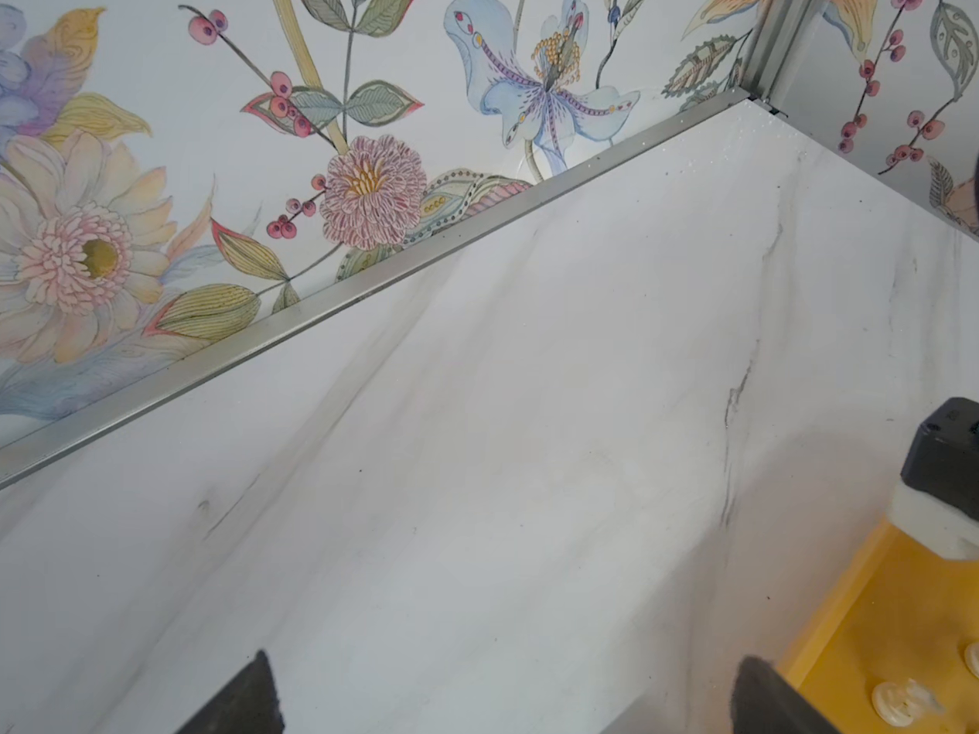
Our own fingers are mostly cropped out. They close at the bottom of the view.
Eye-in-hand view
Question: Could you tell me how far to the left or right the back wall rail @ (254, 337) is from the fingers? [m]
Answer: 0.175m left.

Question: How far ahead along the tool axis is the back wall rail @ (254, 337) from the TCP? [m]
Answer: ~0.288m.

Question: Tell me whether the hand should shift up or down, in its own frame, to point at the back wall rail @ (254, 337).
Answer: Down.

